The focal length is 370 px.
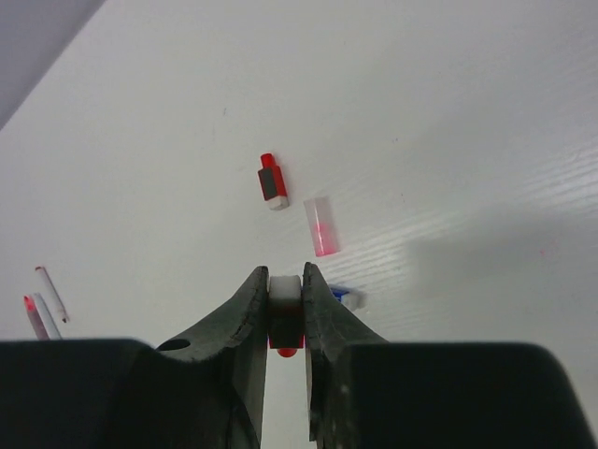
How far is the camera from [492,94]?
7.78 inches

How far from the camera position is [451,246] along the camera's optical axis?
0.209m

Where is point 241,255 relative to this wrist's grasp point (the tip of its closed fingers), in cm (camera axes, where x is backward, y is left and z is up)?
(-14.1, 4.1, -0.3)

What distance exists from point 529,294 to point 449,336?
48mm

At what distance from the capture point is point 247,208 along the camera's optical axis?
0.941 feet

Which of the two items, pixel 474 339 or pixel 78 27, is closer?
pixel 474 339

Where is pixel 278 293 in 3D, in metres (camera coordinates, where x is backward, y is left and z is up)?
(-0.123, 0.007, -0.022)

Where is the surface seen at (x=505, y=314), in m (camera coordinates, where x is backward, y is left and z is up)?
(-0.195, -0.110, -0.047)

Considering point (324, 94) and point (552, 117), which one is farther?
point (324, 94)

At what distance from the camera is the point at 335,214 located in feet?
0.811

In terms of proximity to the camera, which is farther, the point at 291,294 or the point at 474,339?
the point at 474,339

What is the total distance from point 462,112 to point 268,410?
0.244m

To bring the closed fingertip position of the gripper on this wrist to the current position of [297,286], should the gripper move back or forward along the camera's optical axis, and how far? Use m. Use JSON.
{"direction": "back", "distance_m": 0.022}

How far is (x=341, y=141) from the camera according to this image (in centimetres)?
24.5

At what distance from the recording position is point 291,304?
0.120m

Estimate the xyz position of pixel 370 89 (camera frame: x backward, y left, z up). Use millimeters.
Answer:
(-234, -45, 87)

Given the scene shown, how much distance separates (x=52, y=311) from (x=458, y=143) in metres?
0.483

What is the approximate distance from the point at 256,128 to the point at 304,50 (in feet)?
0.215

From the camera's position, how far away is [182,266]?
0.325 meters

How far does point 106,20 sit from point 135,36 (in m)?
0.058

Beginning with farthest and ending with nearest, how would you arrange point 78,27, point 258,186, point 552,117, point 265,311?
point 78,27 > point 258,186 > point 552,117 > point 265,311

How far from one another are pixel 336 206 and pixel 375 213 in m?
0.027

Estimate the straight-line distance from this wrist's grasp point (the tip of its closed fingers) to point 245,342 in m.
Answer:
0.072

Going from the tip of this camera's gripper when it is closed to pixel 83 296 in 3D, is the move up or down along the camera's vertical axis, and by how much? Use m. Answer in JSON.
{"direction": "down", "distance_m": 0.059}

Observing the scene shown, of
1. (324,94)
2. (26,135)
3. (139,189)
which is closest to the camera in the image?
(324,94)

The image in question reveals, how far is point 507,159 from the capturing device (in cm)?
19.4

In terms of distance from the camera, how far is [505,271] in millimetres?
195
